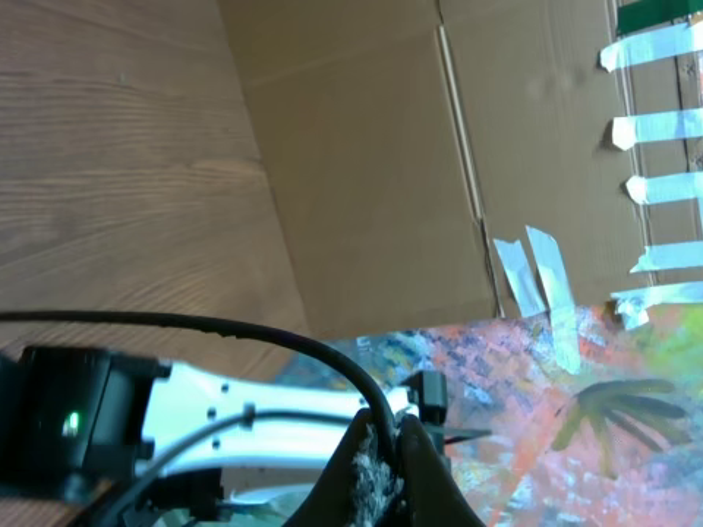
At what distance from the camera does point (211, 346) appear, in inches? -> 31.6 inches or so.
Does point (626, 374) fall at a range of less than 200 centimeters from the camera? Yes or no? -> Yes
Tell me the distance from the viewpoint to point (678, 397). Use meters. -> I'd estimate 0.948 meters.
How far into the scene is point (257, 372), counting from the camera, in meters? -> 0.911 meters.
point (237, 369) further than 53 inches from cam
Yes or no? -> No
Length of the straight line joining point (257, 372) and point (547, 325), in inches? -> Around 24.0 inches.
